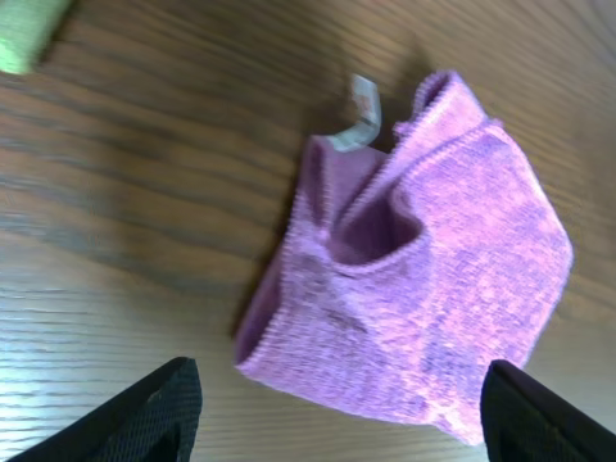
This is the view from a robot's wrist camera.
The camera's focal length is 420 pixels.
Query: From where this photo was taken, how far away is the spot at pixel (525, 223)? No need to be exact.
Result: Around 0.20m
Query: Give me the depth of the spot at pixel (141, 415). No need to be exact.
Result: Around 0.07m
Query: what is distance of the spot at pixel (354, 167) to the camera
No need to be exact.
Result: Around 0.18m
Query: Which lies at the greater depth: the spot at pixel (594, 376) or the spot at pixel (303, 58)?
Result: The spot at pixel (594, 376)
Query: What's the range from the camera to the spot at pixel (131, 66)? No need to be exact.
Result: Around 0.16m
